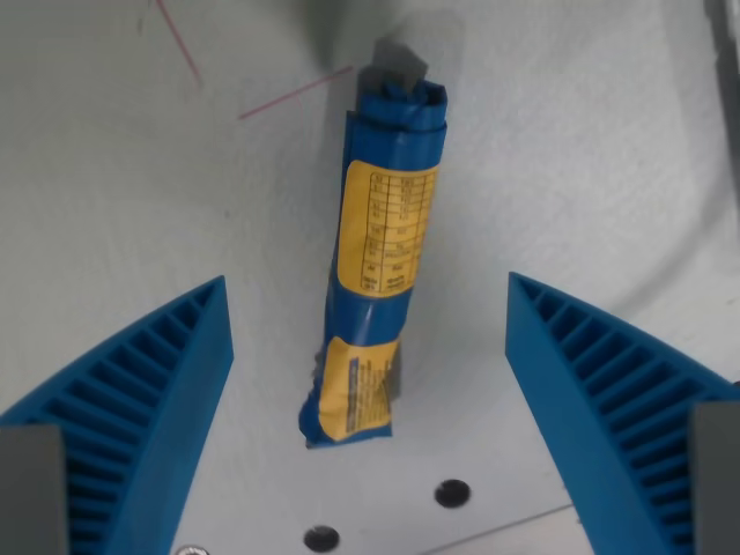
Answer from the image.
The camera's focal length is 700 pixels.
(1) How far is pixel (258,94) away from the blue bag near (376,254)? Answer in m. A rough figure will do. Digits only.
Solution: 0.07
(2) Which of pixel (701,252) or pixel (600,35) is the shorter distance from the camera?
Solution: pixel (600,35)
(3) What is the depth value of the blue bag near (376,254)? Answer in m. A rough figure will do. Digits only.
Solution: 0.25
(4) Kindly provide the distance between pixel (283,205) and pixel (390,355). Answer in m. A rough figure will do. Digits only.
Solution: 0.07
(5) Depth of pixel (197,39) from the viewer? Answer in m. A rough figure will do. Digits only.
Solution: 0.25
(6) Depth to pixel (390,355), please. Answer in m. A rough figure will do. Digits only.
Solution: 0.28
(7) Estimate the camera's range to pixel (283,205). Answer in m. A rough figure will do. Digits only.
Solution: 0.28
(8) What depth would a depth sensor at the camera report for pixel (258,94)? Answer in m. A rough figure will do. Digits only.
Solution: 0.26
